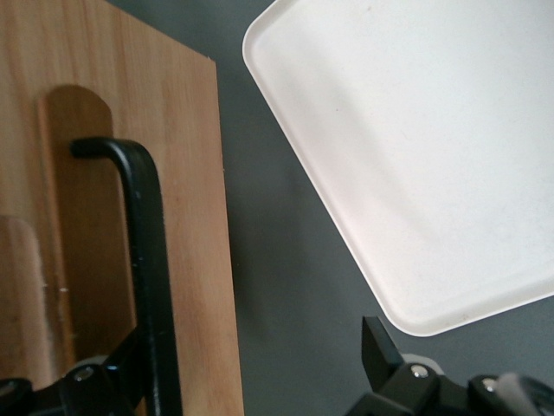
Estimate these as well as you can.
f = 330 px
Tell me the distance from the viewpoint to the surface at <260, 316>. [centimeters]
42.5 centimeters.
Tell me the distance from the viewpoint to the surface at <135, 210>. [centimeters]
11.5 centimeters.
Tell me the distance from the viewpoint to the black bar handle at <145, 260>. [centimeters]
11.5 centimeters.
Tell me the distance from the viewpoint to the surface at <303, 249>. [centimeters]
39.1 centimeters.
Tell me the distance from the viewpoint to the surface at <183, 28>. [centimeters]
42.6 centimeters.
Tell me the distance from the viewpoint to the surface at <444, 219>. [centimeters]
32.5 centimeters.
